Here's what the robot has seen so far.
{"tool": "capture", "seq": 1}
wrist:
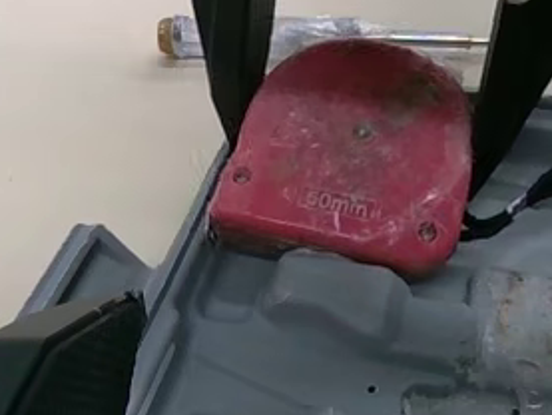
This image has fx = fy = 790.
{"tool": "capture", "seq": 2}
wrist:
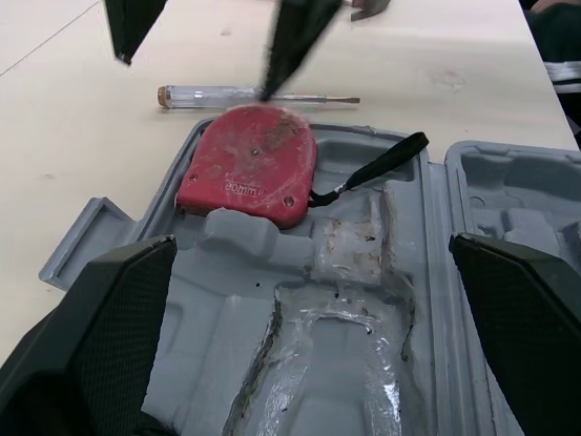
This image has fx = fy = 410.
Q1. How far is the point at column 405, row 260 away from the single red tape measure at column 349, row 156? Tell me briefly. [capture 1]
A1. Estimated: 2.8 cm.

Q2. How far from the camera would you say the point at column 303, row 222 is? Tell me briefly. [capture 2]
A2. 18.8 cm, roughly.

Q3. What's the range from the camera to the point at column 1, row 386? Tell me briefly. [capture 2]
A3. Estimated at 5.4 cm.

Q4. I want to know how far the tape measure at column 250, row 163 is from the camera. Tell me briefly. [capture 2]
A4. 19.0 cm from the camera.

